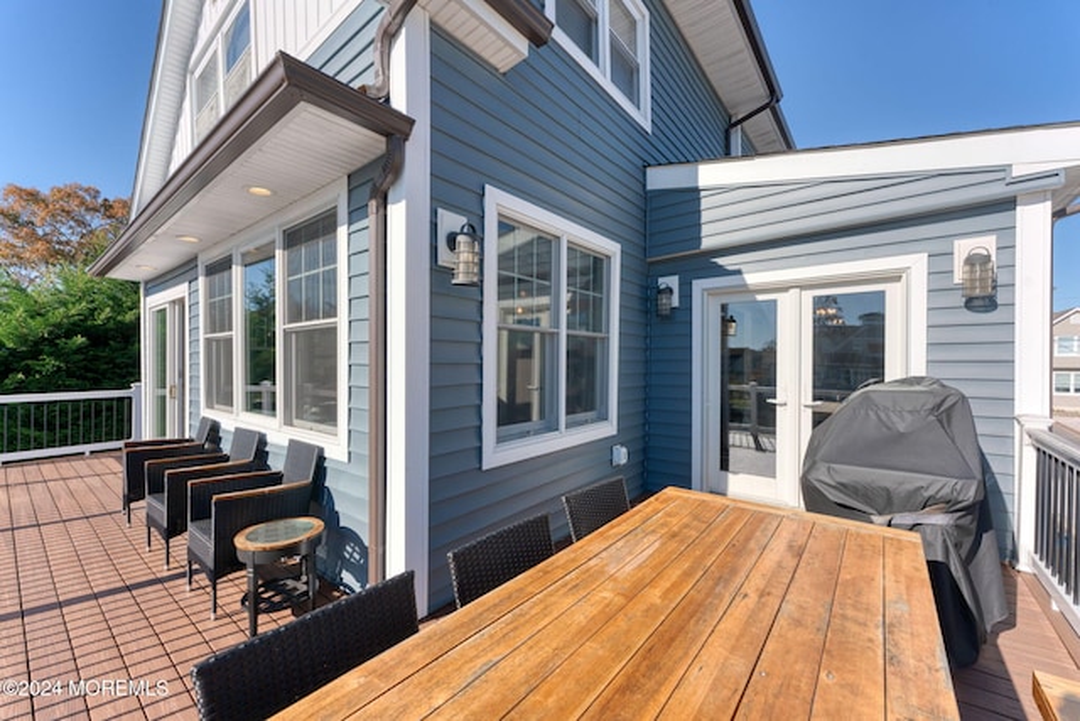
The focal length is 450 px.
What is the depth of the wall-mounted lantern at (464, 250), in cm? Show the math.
Endpoints: (466, 221), (469, 286)
Actual span ≈ 36.6 cm
Span in pixels = √((469 − 466)² + (286 − 221)²) = 65 px
Distance from the camera = focal length × actual span ÷ span in pixels = 450 × 36.6 ÷ 65 = 253.4 cm
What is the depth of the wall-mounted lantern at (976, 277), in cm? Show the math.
Endpoints: (976, 247), (980, 299)
Actual span ≈ 36.2 cm
Span in pixels = √((980 − 976)² + (299 − 247)²) = 52 px
Distance from the camera = focal length × actual span ÷ span in pixels = 450 × 36.2 ÷ 52 = 313.3 cm
